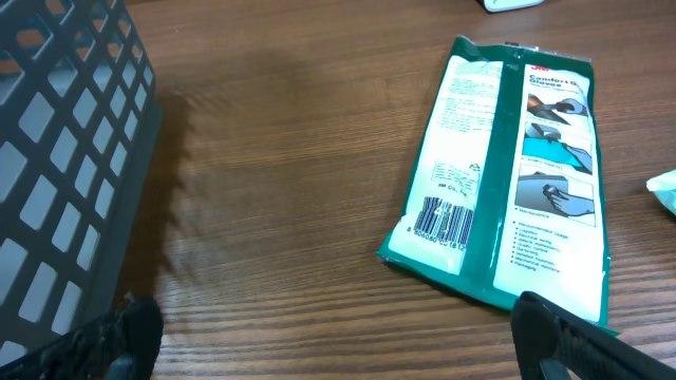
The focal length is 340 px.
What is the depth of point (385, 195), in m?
0.27
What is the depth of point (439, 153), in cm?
27.3
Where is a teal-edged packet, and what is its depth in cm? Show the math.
Position in the image: (499, 232)
Edge pixels: (416, 161), (602, 193)
Size in the image = √((602 − 416)² + (193 − 161)²) = 189 px
True size ≈ 13.3 cm
Depth = focal length × true size / size in the image = 340 × 13.3 / 189 = 23.9 cm
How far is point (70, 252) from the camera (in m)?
0.19
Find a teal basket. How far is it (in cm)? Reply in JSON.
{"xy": [80, 114], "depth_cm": 20.7}
